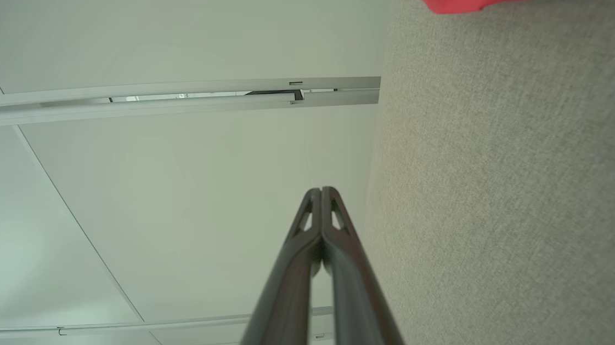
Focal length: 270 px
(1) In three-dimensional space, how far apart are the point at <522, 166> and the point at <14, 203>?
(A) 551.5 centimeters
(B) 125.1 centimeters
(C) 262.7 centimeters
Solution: B
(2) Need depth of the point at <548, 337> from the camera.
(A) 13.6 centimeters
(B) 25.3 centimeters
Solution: A
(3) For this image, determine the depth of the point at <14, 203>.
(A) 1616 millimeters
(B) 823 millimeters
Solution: B
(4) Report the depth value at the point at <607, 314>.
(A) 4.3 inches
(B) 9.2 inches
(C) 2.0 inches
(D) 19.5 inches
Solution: A
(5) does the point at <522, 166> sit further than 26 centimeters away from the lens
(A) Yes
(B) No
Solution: B
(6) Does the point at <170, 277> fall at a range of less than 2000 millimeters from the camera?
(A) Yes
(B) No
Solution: A
